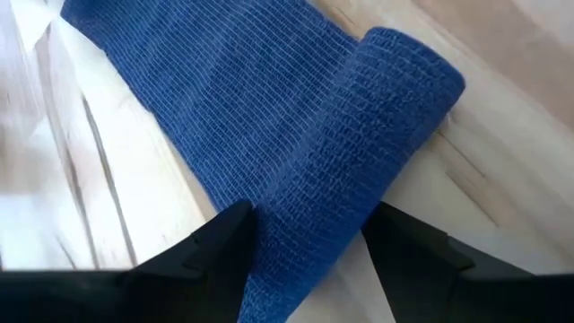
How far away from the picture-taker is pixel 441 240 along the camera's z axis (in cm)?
6.9

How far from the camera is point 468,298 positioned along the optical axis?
0.175 ft

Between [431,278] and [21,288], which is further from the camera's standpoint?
[431,278]

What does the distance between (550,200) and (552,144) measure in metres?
0.016

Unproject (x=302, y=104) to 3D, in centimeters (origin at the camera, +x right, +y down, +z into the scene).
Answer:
(0.7, -2.2, 11.5)

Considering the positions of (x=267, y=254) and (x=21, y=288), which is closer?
(x=21, y=288)

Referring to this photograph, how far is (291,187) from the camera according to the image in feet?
0.297

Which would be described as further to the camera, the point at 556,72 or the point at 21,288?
the point at 556,72

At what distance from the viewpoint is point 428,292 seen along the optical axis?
66mm

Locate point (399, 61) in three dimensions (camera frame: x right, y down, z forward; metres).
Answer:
(0.031, -0.027, 0.079)

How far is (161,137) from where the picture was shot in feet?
0.498

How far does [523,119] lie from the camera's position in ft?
0.286

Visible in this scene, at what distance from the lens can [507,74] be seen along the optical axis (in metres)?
0.090

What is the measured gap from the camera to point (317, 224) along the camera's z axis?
86 mm

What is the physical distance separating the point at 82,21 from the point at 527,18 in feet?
0.728

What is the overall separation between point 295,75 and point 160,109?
76 mm

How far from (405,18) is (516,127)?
0.052 meters
